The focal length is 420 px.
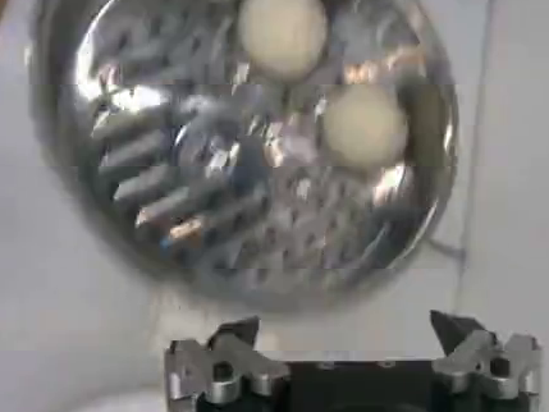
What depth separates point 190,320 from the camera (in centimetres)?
45.7

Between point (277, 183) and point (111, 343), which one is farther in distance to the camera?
point (111, 343)

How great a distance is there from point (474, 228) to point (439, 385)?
0.496m

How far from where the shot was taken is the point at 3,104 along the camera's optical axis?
1.497ft

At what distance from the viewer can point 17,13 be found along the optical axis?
47.8cm

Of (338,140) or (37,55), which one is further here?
(338,140)

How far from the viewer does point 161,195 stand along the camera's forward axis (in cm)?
33.4

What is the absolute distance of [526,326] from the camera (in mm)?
529

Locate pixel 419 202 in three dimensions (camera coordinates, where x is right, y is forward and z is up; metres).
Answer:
(0.124, 0.345, 0.003)

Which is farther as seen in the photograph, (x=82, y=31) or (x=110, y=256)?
(x=110, y=256)

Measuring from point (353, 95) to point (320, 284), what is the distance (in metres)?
0.162

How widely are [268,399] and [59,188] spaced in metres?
0.400

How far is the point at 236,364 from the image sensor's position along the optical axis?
13.1cm

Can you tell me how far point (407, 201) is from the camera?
353 millimetres

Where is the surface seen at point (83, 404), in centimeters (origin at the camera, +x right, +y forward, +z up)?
(-18.2, 41.7, -19.2)

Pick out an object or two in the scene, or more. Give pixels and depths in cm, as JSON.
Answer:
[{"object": "pot", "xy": [241, 136], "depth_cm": 35.4}]

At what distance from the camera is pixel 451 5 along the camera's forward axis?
2.108 feet

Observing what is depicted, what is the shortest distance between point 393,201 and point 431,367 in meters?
0.247
